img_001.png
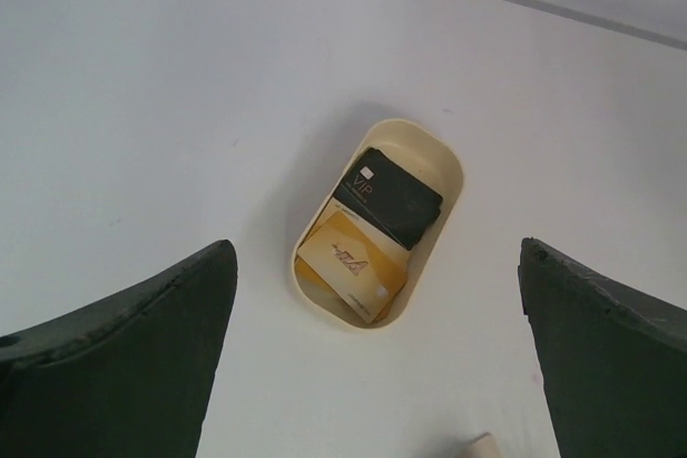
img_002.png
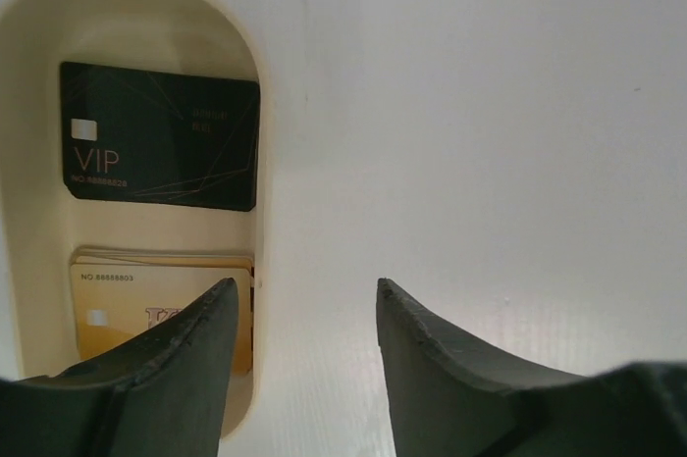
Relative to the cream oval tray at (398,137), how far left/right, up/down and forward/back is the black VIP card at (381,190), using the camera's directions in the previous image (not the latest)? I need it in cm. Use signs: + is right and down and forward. (-1.6, 5.1, -1.7)
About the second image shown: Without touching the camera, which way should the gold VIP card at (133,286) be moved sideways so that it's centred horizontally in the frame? right
